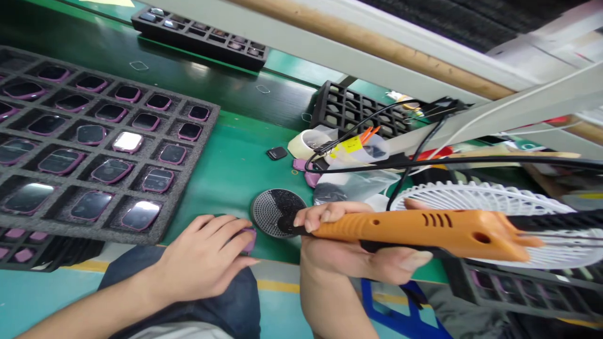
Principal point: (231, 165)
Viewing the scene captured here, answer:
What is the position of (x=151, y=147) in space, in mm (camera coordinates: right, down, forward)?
(-140, -42, 260)

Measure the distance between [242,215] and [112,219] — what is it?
0.20m

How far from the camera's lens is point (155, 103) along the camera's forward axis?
0.30 meters

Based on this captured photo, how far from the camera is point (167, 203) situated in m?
0.22

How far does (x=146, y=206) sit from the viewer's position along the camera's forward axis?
0.22 metres

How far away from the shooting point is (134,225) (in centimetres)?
20.4

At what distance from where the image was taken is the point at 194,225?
0.739 feet

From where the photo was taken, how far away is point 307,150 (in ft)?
1.10

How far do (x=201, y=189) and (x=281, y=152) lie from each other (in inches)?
8.51

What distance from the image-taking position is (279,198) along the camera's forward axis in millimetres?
299

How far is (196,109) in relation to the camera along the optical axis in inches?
12.82

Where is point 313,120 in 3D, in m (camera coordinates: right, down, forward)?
(0.247, -0.182, 0.451)

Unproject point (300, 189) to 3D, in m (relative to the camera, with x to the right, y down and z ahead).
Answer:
(0.156, 0.070, 0.338)

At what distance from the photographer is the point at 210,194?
29.2 centimetres
